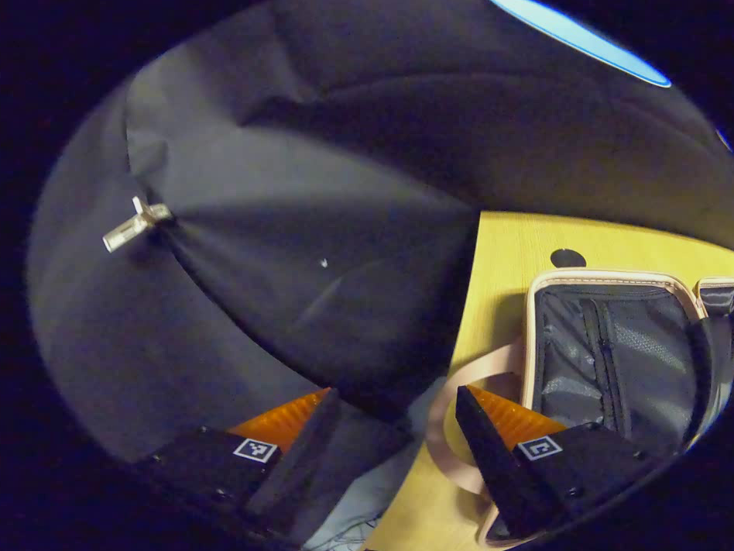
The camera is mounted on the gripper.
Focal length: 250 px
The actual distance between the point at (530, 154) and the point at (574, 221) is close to 15 cm.
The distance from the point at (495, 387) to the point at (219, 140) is 46 cm.
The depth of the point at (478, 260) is 30 cm.
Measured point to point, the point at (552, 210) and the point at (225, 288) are 55 cm apart.
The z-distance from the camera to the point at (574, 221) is 29 cm.
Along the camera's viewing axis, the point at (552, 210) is 33 cm out.
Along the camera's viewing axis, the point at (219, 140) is 26 cm out.
